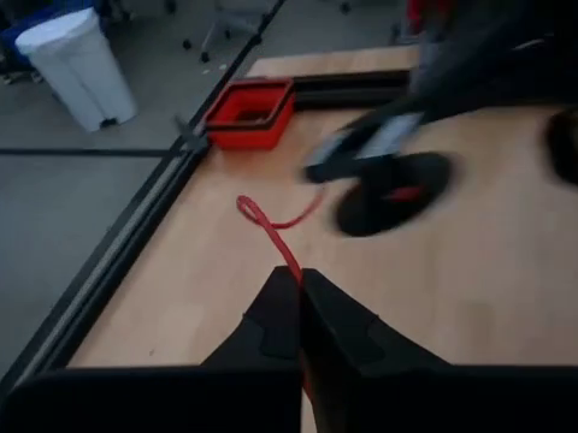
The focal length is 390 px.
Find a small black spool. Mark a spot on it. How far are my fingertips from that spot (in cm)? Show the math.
Where the fingertips would meet: at (303, 287), depth ~ 11.0 cm
Small black spool: at (370, 214), depth ~ 16.8 cm
Ahead = object depth - fingertip depth = 16.8 - 11.0 = 5.8 cm
Right of the fingertips ~ 3.4 cm
Down from the fingertips ~ -2.1 cm
Straight-line distance = sqrt(ahead**2 + right**2 + down**2) = sqrt(5.8**2 + 3.4**2 + (-2.1)**2) = 7.0 cm
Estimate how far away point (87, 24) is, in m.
2.058
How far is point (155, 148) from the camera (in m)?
2.149
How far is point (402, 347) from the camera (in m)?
0.064
